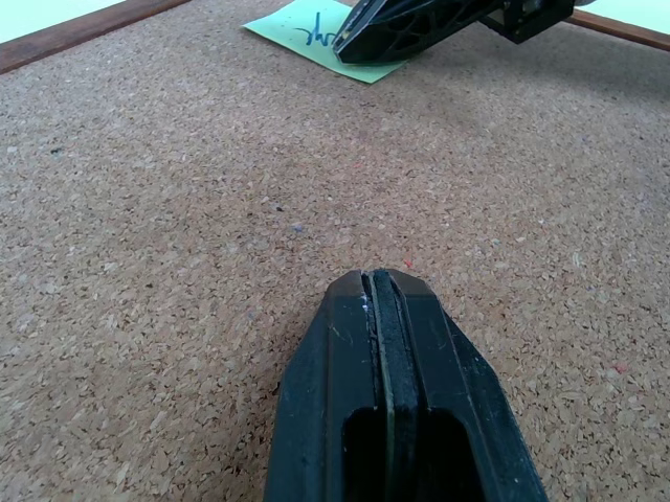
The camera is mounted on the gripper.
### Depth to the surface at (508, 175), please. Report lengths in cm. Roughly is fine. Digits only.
14

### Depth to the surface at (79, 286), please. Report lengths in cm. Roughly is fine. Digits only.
10

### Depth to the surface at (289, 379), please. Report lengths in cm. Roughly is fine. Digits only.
7

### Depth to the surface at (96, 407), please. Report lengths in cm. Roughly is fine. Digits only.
8

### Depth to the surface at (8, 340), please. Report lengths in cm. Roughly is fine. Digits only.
9

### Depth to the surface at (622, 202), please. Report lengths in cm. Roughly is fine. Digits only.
14

